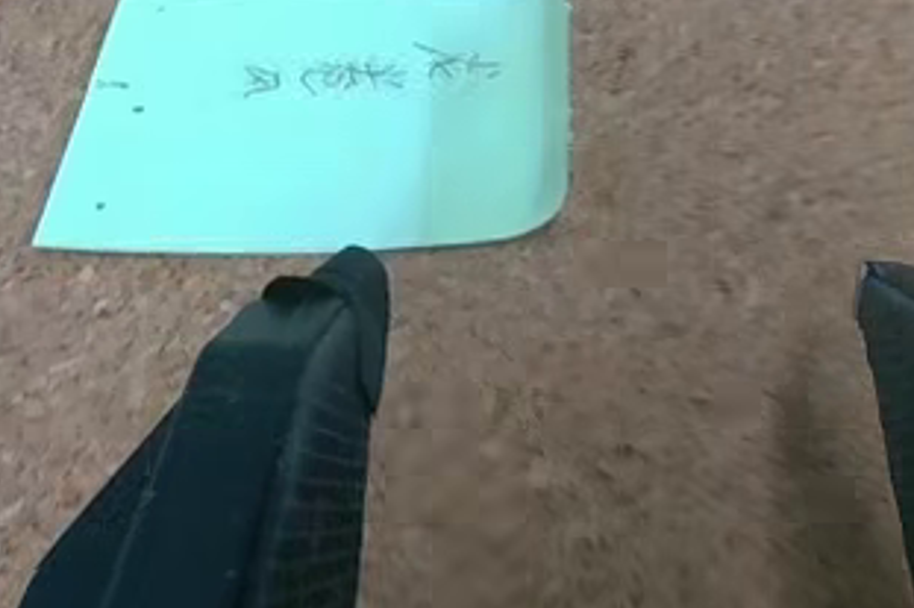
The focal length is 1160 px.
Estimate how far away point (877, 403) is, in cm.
12.0
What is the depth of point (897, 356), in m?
0.107
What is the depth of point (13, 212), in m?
0.145
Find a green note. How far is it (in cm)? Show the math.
Position in the image: (263, 113)
Opposite edges: (81, 114), (567, 82)
Size in the image = √((567 − 81)² + (114 − 82)²) = 487 px
Actual size ≈ 6.5 cm
Distance = focal length × actual size ÷ size in the image = 1160 × 6.5 ÷ 487 = 15.5 cm
